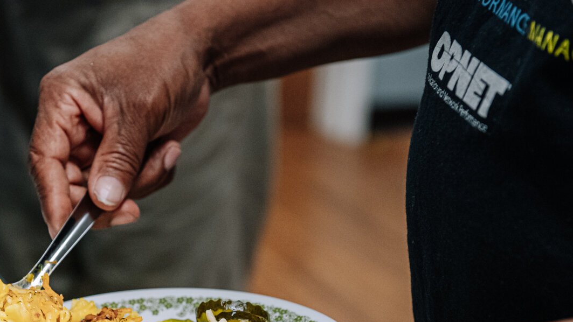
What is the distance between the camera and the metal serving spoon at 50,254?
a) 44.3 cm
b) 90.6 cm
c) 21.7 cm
b
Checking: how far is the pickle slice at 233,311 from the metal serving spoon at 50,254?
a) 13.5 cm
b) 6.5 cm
a
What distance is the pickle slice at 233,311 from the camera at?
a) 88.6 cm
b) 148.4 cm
a
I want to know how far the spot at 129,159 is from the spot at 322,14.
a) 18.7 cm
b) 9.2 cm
a
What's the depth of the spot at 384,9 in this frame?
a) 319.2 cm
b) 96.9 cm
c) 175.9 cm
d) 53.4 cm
b
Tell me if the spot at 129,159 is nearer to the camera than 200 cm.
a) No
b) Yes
b
